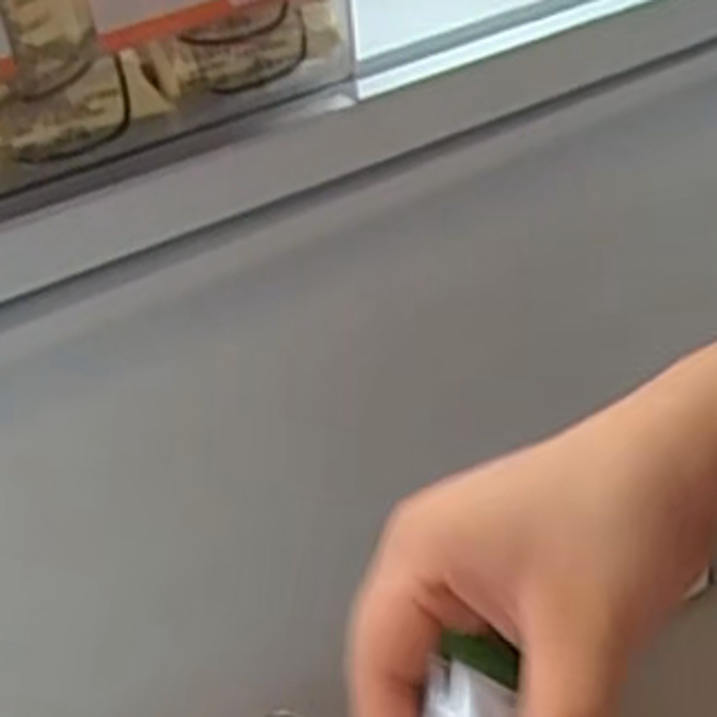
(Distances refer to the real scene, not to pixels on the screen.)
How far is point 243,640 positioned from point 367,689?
27.0 centimetres

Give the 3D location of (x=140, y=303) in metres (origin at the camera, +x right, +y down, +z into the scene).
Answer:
(-0.081, -0.020, 0.468)

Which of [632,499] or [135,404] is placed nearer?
[632,499]

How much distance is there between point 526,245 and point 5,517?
25.6 cm

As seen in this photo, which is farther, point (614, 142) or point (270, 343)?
point (614, 142)

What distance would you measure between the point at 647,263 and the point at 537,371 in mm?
77

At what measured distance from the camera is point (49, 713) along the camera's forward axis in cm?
52.7

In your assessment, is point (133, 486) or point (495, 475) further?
point (133, 486)

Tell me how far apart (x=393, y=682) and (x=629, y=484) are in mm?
75

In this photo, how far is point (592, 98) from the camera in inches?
21.61

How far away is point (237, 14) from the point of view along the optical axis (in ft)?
1.483

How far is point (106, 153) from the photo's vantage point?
0.446 meters

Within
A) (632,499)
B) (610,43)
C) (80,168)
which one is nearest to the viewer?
(632,499)

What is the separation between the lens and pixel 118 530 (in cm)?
51.0

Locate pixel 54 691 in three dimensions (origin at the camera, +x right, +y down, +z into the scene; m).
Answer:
(-0.132, 0.144, 0.525)

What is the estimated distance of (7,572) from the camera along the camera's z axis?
1.641ft

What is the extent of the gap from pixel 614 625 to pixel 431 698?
0.165 ft

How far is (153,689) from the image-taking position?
542 mm

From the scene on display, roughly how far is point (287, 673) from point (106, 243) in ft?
0.731

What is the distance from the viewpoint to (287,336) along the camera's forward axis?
50.4 cm

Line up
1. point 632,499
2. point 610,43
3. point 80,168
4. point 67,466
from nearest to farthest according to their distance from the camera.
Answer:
point 632,499
point 80,168
point 67,466
point 610,43

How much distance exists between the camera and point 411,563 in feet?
0.960

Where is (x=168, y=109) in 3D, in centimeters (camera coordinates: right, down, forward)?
(-6.7, -8.7, 45.3)
